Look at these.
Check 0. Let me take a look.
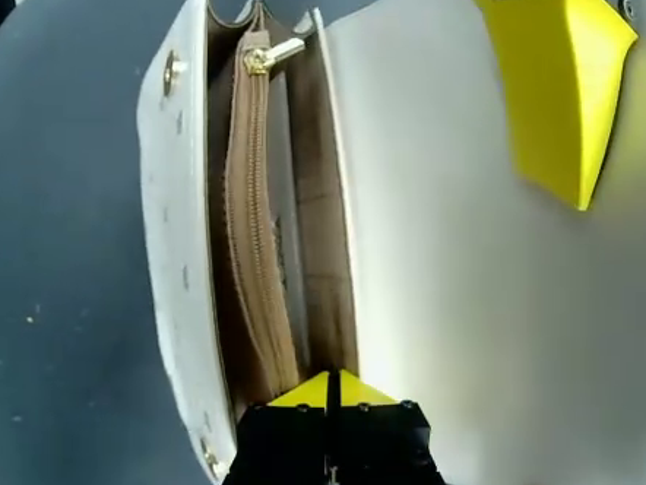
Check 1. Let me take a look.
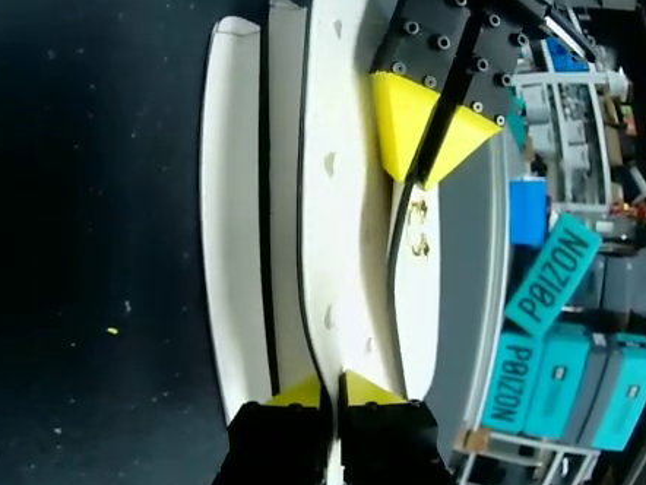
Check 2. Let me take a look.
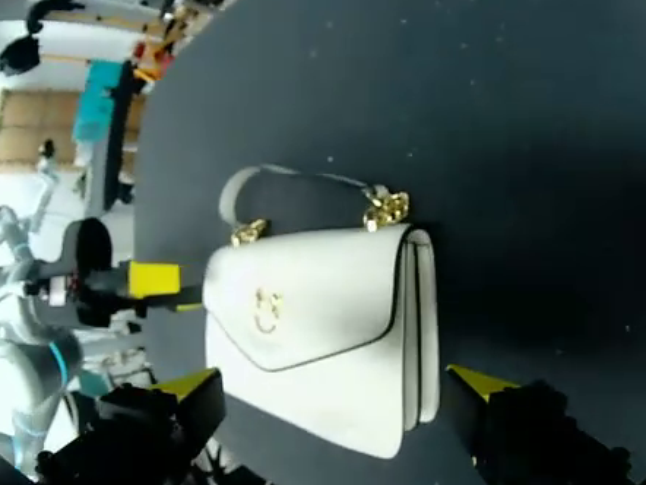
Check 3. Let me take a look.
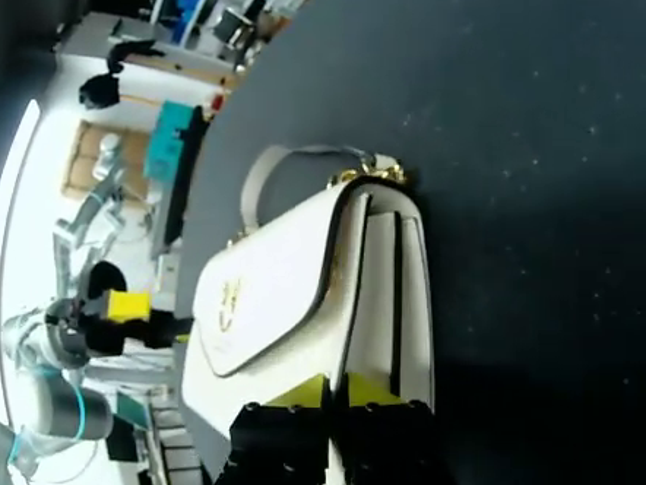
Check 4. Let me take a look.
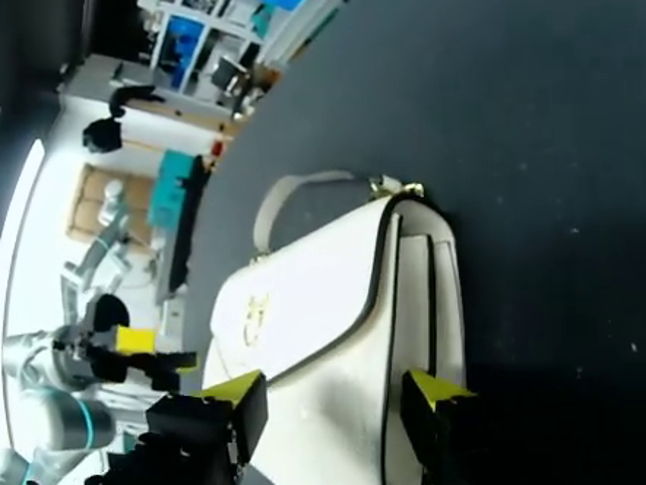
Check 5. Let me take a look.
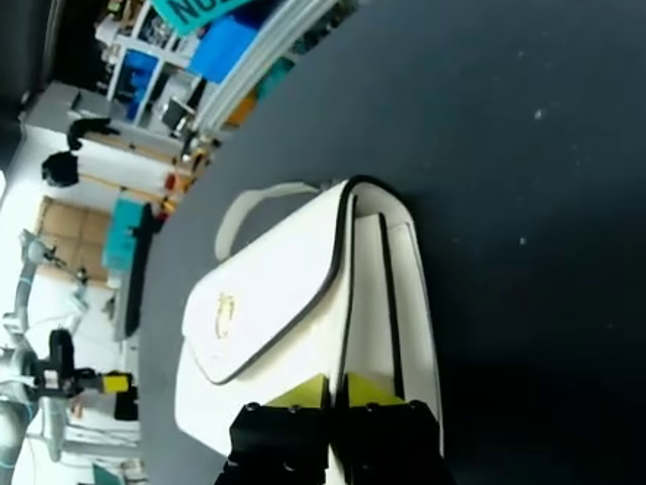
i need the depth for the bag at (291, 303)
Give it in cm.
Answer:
Maybe 12.9 cm.
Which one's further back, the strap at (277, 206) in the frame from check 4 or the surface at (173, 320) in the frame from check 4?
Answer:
The surface at (173, 320) in the frame from check 4.
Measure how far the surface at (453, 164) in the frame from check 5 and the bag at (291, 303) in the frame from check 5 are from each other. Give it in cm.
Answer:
approx 10.3 cm
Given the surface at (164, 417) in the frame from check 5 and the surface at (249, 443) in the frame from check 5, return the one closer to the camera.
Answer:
The surface at (249, 443) in the frame from check 5 sits closer.
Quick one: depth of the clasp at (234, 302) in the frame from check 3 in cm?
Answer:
Around 16.3 cm.
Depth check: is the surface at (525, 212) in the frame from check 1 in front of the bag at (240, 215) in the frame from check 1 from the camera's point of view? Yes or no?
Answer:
No.
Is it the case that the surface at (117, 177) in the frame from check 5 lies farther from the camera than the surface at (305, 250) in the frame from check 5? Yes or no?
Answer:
Yes.
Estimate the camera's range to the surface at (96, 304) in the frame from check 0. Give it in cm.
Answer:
About 15.2 cm.
